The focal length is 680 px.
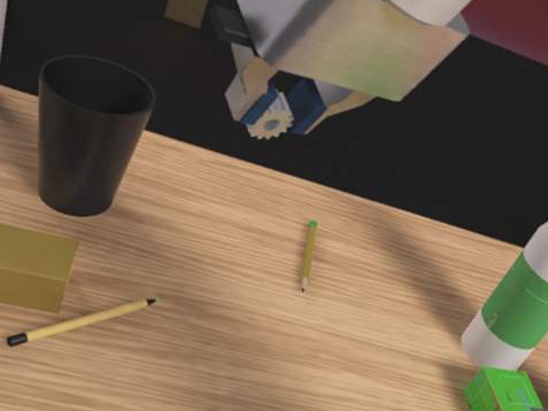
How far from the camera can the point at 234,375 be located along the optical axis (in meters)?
0.514

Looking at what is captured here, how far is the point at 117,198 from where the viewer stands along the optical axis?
2.085 feet

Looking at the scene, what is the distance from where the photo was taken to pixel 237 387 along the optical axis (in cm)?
50.7

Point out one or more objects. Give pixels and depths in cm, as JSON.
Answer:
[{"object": "cup", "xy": [87, 138], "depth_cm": 54.0}]

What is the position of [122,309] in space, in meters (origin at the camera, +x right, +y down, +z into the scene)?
(-0.113, 0.079, 0.523)

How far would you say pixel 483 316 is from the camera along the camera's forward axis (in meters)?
0.606

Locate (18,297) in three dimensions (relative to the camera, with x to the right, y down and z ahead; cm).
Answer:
(-17.9, 6.6, 49.6)

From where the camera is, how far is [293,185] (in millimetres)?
753

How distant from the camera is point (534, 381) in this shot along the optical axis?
62.2 centimetres

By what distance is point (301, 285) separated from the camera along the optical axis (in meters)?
0.616

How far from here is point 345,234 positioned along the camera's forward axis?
711 mm
